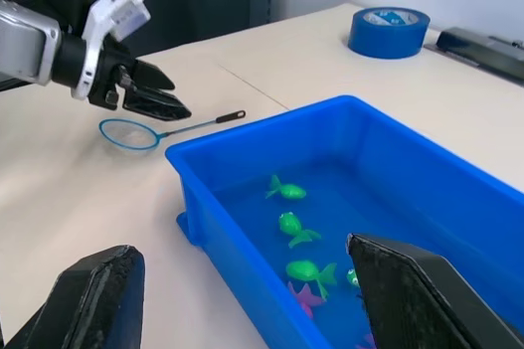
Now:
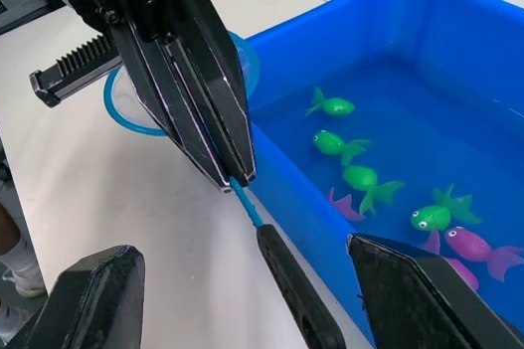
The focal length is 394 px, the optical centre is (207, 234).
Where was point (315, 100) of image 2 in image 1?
[273, 185]
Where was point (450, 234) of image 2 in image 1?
hidden
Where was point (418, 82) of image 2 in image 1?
[359, 181]
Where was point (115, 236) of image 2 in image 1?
hidden
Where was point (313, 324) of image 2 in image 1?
moved
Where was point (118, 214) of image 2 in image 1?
hidden
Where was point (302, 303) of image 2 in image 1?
moved
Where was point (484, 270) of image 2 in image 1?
out of view
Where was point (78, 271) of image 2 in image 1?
on the gripper
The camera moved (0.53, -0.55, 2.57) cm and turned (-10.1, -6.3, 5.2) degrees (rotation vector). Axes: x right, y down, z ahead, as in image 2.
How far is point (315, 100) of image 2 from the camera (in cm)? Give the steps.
In image 1: (273, 185)
Lens distortion: small
With the camera's turn undone = (273, 185) rotated by (10.1, 6.3, -5.2) degrees = (314, 102)
Disparity in y = 102 - 100 = 2 px, too small to triangulate
Depth by eye: about 32.3 cm
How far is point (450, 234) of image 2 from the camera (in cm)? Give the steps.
In image 1: hidden, so can't triangulate
Depth by eye: about 22.4 cm
